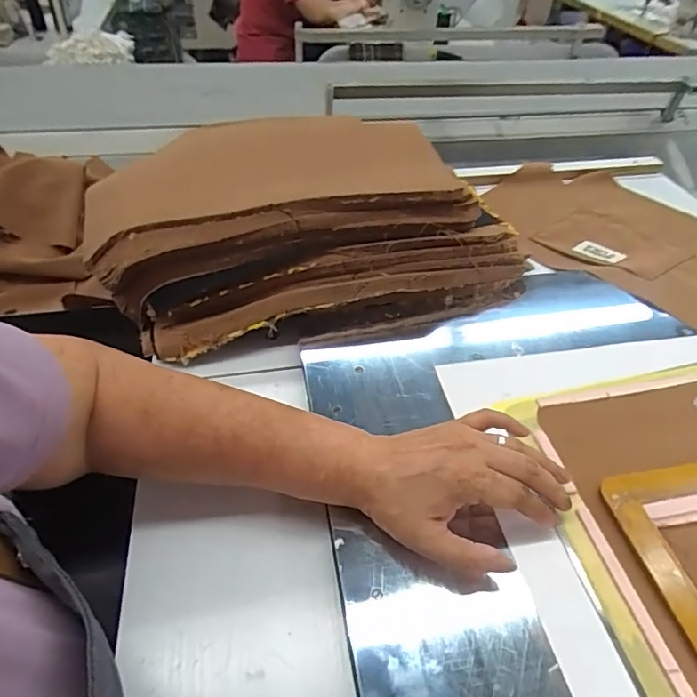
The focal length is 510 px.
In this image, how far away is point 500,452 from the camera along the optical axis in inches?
14.17

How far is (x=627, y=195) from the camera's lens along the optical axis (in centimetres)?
81.8

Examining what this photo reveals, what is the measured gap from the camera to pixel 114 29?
4.225ft

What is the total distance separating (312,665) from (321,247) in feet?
1.194

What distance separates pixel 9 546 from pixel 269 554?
0.577ft

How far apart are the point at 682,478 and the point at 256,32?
6.809 feet

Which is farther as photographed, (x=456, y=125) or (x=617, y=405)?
(x=456, y=125)

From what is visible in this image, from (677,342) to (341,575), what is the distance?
428 mm

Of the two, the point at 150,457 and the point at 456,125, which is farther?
the point at 456,125

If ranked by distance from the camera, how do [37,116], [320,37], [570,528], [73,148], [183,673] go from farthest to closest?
[320,37], [37,116], [73,148], [570,528], [183,673]

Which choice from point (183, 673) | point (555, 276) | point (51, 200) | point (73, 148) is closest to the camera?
point (183, 673)

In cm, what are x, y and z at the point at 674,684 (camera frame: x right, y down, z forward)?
(19.7, 20.4, 31.0)

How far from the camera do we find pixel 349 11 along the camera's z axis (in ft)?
6.301

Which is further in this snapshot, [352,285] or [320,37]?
[320,37]

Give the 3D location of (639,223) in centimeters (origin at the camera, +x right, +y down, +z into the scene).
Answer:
(42.0, -18.0, 73.8)

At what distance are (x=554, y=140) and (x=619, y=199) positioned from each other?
34.5cm

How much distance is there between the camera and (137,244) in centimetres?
48.7

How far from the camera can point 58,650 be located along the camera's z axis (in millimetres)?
239

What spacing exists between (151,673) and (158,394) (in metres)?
0.176

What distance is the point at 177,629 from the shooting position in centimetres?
34.2

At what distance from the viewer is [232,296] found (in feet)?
1.681

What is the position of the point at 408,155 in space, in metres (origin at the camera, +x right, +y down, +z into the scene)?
(0.073, -0.235, 0.621)

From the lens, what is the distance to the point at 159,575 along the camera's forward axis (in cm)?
36.4
